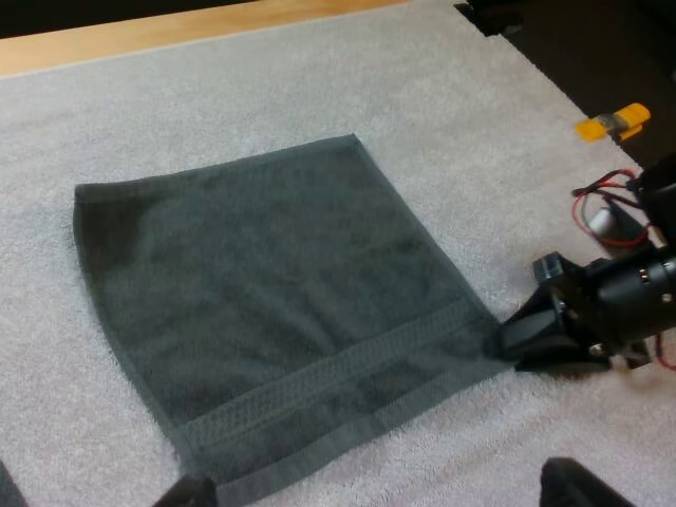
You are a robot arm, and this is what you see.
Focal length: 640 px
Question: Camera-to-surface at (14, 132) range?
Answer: approx. 50.9 cm

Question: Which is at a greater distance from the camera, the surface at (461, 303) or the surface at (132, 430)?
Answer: the surface at (461, 303)

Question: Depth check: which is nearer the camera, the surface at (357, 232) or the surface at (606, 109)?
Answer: the surface at (357, 232)

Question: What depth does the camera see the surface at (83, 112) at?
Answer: approx. 53.3 cm

